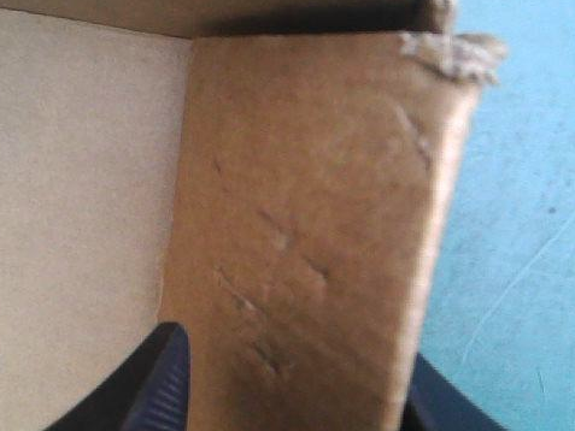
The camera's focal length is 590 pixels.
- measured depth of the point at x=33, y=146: 18.2 cm
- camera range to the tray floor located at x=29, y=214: 18.5 cm
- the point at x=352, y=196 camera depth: 9.1 cm
